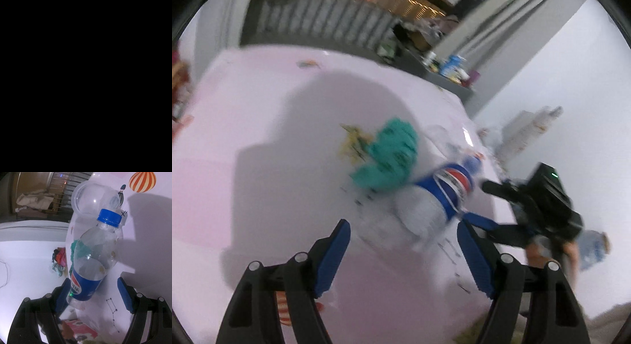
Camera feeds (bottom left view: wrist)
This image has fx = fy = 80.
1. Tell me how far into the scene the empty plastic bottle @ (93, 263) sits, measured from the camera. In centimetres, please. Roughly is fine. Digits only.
11
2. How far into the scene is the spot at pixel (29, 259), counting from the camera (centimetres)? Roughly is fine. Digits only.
117
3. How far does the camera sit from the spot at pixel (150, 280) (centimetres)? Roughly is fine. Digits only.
7
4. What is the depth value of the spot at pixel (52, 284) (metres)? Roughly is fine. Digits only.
1.23
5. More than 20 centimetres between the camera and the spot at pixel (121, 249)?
No.
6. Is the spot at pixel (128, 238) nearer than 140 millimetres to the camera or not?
Yes.
